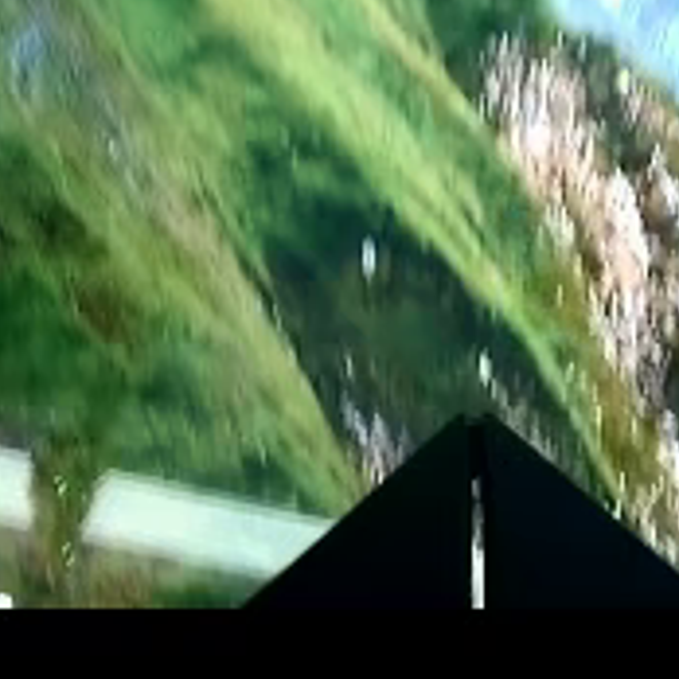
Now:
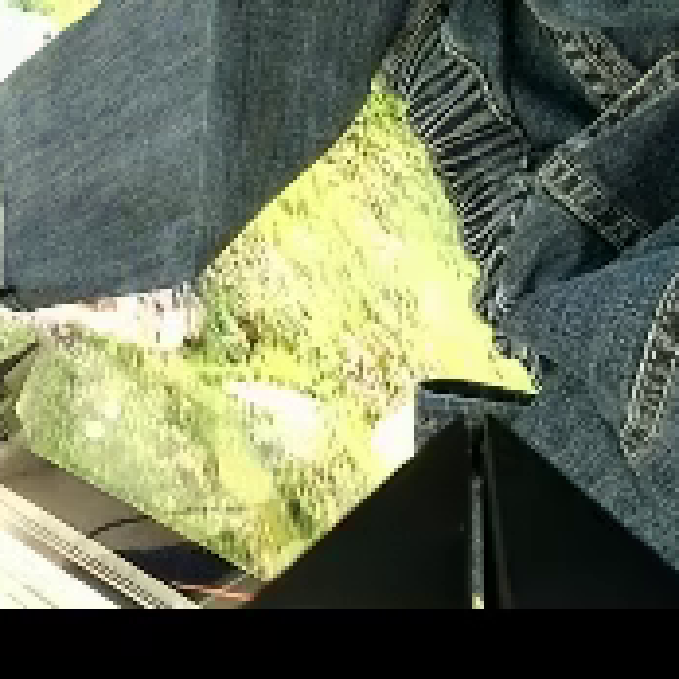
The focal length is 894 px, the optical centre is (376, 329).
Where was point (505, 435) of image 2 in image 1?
on the gripper
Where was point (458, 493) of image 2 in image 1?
on the gripper
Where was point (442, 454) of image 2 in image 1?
on the gripper
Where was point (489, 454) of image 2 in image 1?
on the gripper
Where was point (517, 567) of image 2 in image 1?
on the gripper
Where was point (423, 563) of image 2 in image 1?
on the gripper
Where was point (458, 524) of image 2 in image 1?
on the gripper
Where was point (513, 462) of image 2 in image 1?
on the gripper
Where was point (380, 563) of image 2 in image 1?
on the gripper
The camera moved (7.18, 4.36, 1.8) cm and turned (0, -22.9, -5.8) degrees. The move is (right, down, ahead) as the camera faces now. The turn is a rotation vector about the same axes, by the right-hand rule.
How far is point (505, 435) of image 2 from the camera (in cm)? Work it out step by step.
Same point in image 1: it moves with the camera, so can't triangulate
Depth ~ 15.4 cm
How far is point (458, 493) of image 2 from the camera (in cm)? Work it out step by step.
Same point in image 1: it moves with the camera, so can't triangulate
Depth ~ 13.0 cm
